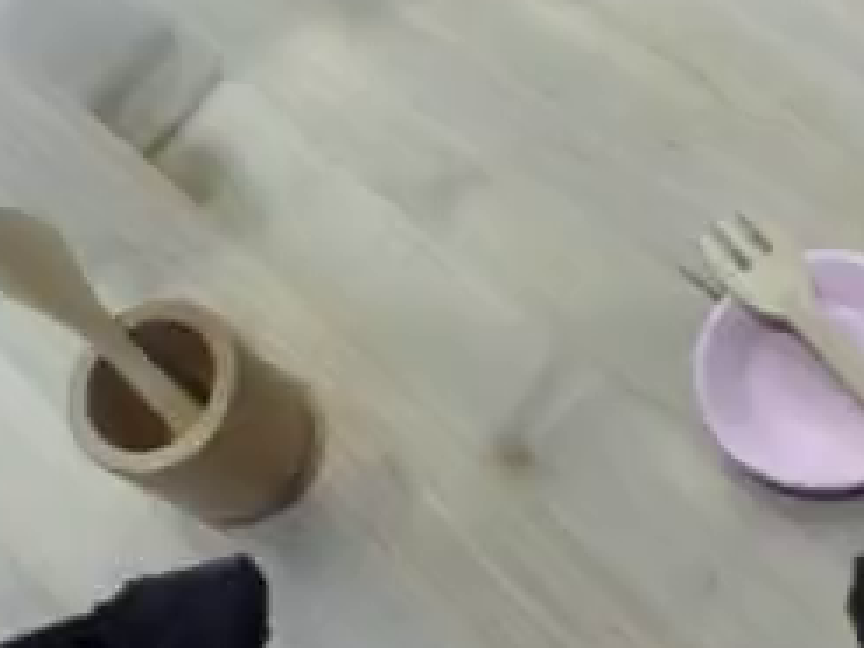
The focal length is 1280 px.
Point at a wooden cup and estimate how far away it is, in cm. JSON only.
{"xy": [236, 467], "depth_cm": 40.7}
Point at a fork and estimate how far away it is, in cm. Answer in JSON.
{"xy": [757, 264], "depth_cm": 41.6}
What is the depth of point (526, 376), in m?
0.432
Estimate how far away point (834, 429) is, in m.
0.397
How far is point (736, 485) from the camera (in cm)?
40.6
